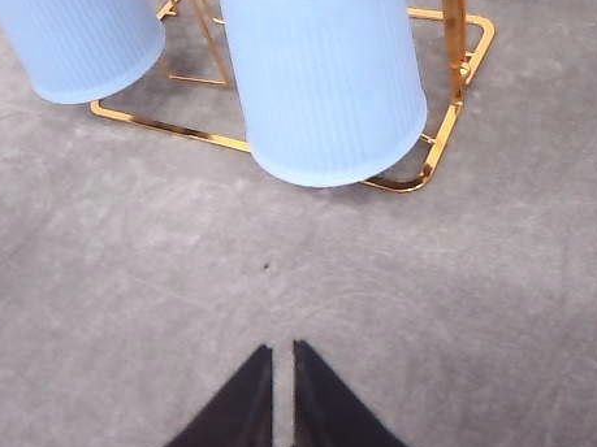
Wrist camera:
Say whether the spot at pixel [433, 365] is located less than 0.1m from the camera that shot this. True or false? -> False.
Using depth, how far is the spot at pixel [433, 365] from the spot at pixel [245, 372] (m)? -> 0.147
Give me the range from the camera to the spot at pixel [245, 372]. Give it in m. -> 0.110
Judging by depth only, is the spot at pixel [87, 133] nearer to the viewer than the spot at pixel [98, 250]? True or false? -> False.
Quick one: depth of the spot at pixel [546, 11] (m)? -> 0.335
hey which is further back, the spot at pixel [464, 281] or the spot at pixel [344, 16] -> spot at pixel [464, 281]
